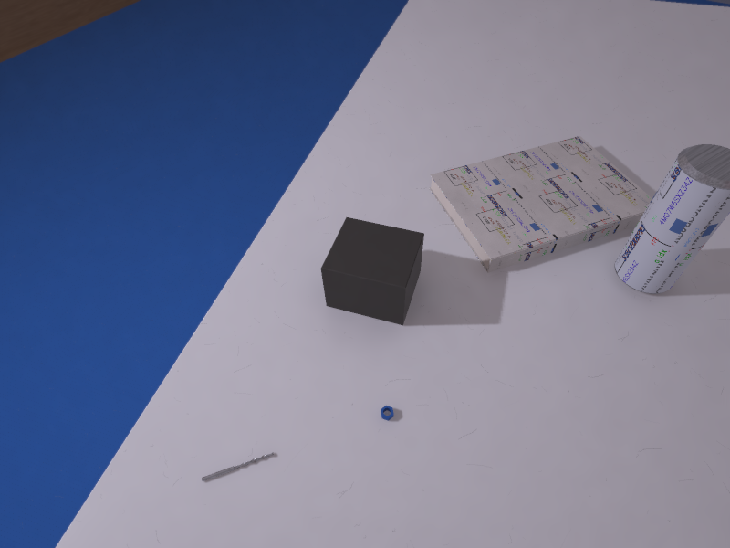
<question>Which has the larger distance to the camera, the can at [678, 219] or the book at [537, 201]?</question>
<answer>the book</answer>
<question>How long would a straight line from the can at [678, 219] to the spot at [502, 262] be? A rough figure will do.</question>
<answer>6 inches</answer>
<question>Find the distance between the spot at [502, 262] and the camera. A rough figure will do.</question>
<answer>18 inches</answer>
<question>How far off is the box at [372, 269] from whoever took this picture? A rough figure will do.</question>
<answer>15 inches</answer>
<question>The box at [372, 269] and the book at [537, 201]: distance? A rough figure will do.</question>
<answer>9 inches</answer>
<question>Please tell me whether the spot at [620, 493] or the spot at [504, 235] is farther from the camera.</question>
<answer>the spot at [504, 235]</answer>
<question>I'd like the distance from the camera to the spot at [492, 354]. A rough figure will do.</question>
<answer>16 inches</answer>
